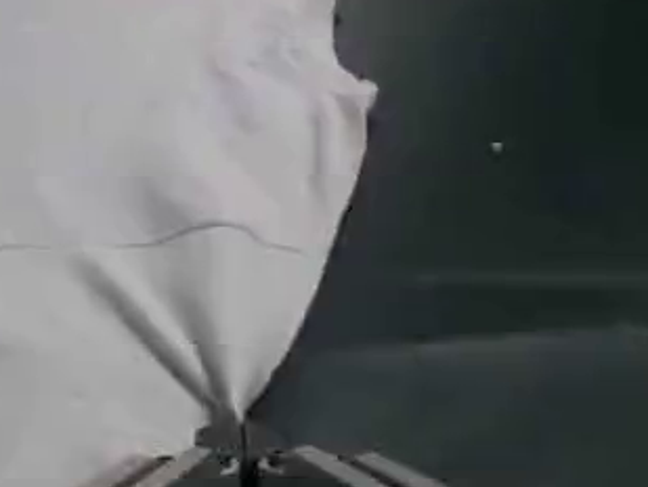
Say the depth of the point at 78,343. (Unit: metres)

Roughly 0.254 metres.

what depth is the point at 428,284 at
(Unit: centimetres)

Roughly 30.4 centimetres.

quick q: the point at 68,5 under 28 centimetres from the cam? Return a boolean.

False

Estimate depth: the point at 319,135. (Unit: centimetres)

Roughly 37.4 centimetres.

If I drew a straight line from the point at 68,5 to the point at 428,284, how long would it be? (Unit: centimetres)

Roughly 34.1 centimetres.

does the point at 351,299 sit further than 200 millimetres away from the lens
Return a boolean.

True

